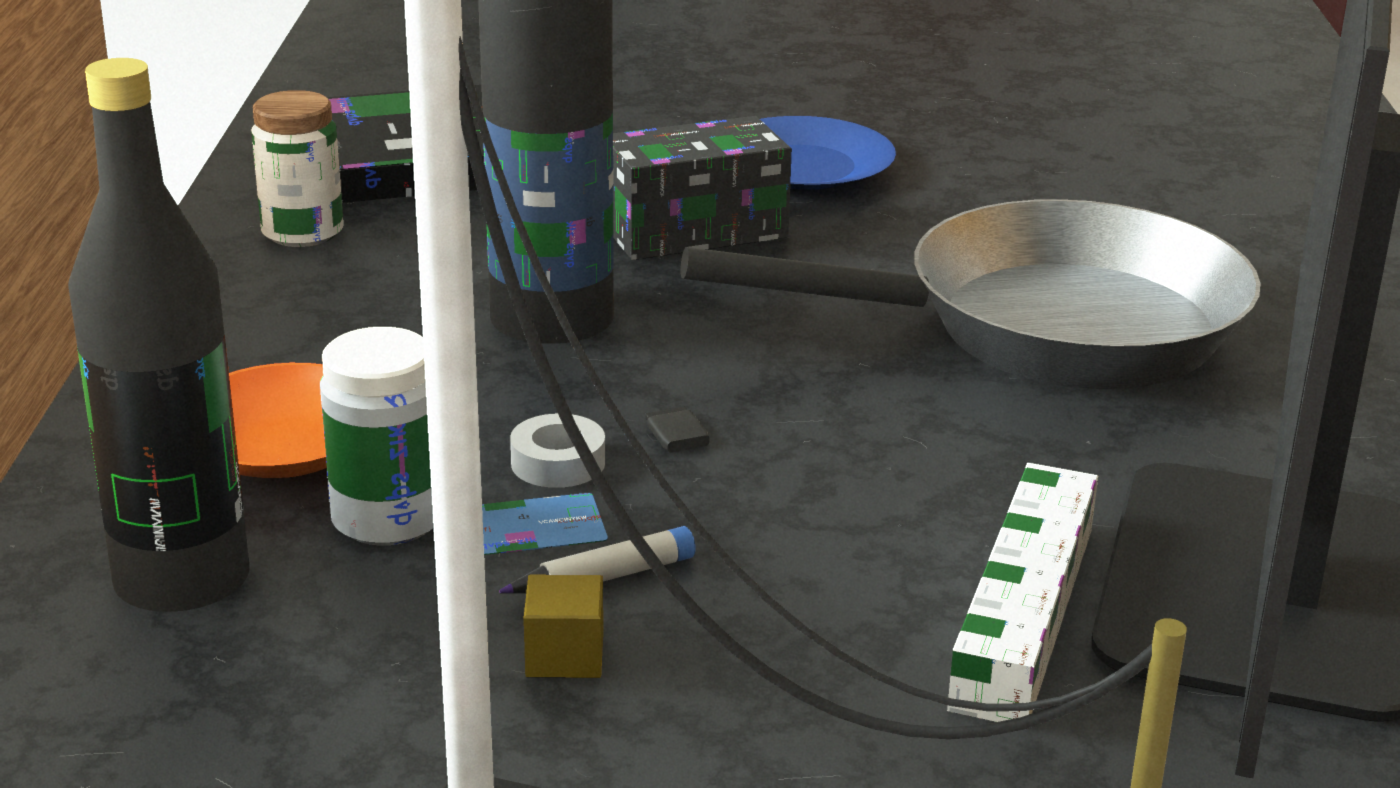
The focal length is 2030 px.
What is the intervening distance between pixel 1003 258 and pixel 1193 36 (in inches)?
24.03

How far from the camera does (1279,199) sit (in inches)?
65.03

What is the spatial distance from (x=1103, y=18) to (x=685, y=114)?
0.509 metres

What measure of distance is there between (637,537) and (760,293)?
66.0 centimetres

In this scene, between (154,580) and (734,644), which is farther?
(154,580)

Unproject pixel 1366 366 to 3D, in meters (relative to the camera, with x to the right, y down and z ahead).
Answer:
(0.459, -0.019, 1.398)

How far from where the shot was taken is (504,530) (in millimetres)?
1196

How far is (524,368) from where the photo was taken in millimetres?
1375

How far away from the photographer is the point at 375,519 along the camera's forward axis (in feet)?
3.824

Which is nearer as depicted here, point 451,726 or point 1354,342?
point 451,726

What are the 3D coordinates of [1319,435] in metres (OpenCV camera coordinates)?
(0.328, 0.022, 1.074)

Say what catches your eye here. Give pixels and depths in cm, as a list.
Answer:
- bottle [154,369]: 104.8 cm

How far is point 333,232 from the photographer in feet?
5.067

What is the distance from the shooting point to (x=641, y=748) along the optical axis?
1.022 meters

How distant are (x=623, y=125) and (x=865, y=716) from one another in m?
1.004

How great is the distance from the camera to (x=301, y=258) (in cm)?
152.3

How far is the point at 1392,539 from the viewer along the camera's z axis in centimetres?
118.6

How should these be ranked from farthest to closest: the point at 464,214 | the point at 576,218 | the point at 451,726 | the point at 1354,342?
1. the point at 576,218
2. the point at 1354,342
3. the point at 451,726
4. the point at 464,214
